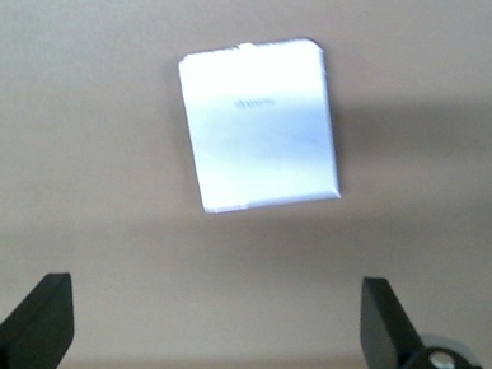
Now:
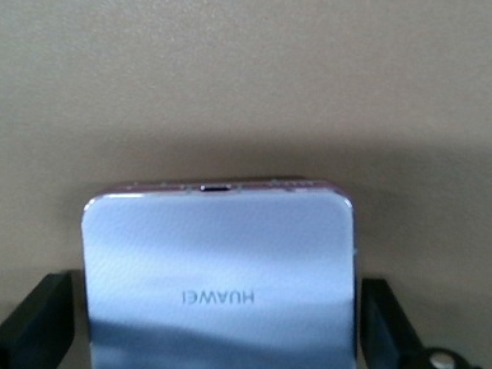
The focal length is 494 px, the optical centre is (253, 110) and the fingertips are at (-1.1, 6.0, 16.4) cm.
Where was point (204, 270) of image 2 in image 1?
[245, 90]
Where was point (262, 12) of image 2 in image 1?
out of view
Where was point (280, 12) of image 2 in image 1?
out of view
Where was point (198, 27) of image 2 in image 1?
out of view
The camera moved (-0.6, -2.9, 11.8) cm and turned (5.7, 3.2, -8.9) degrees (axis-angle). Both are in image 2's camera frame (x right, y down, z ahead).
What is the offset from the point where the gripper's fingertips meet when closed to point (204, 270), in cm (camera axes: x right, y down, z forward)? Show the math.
Same point in image 1: (245, 90)
Lens distortion: small
Corrected for the turn = (245, 90) rotated by (-5.7, -3.2, 8.9) degrees = (217, 136)
Disparity in y = 136 - 270 = -134 px
Pixels from centre = 136 - 110 = 26 px
Depth = (focal length × move down - pixels from centre × move ahead) / disparity = (494 × (-2.9) - 26 × 11.8) / (-134) = (-1432.6 - 306.8) / (-134) = -1739.4 / (-134) = 13.0 cm
Right of the camera = (x - centre x) × depth / focal length = (204 - 253) × 13.0 / 494 = -1.3 cm
Down from the camera = (y - centre y) × depth / focal length = (270 - 110) × 13.0 / 494 = 4.2 cm
Offset = (right, down, depth) - fingertips = (-1.3, 4.2, 13.0) - (-1.1, 6.0, 16.4) = (-0.2, -1.8, -3.4) cm
If I closed now, would that point be between the fingertips? no
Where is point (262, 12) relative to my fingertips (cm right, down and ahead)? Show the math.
Same point in image 1: out of view, so can't triangulate
Depth by eye ≈ 14.4 cm
Right of the camera = (x - centre x) × depth / focal length = (262 - 253) × 14.4 / 494 = 0.3 cm
Down from the camera = (y - centre y) × depth / focal length = (12 - 110) × 14.4 / 494 = -2.9 cm
Offset = (right, down, depth) - fingertips = (0.3, -2.9, 14.4) - (-1.1, 6.0, 16.4) = (1.4, -8.9, -2.0) cm
If I closed now, would that point be between the fingertips? no
